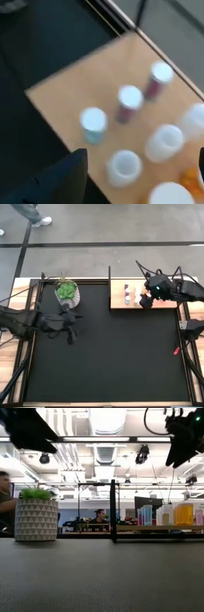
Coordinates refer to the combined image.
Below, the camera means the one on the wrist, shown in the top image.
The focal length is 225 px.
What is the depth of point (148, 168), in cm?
28.2
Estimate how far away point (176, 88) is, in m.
0.329
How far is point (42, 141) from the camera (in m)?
0.317
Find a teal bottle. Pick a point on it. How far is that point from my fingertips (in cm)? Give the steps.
Where the fingertips would meet: at (150, 161), depth ≈ 10.9 cm
Teal bottle: at (93, 124), depth ≈ 22.8 cm
Ahead = object depth - fingertip depth = 22.8 - 10.9 = 11.9 cm
Right of the fingertips ≈ -4.6 cm
Down from the fingertips ≈ -1.8 cm
Distance = √(ahead² + right² + down²) = √(11.9² + (-4.6)² + (-1.8)²) = 12.9 cm
